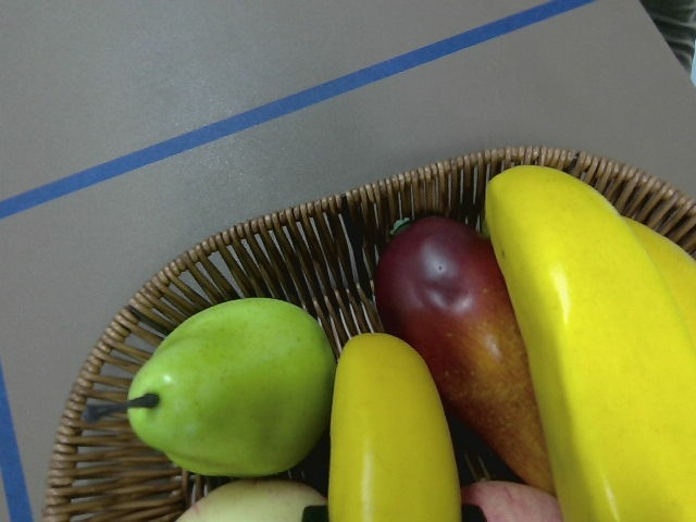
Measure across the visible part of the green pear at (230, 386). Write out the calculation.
Real size ≈ 6.4 cm
Opposite edges: (219, 476), (241, 299)
Apparent size = √((241 - 219)² + (476 - 299)²) = 178 px
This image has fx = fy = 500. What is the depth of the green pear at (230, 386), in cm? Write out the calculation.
Distance from the camera = focal length · real size / apparent size = 500 · 6.4 / 178 = 18.0 cm
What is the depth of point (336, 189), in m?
0.270
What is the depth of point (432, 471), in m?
0.139
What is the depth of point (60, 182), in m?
0.275
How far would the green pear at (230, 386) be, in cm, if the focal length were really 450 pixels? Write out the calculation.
Distance from the camera = focal length · real size / apparent size = 450 · 6.4 / 178 = 16.2 cm
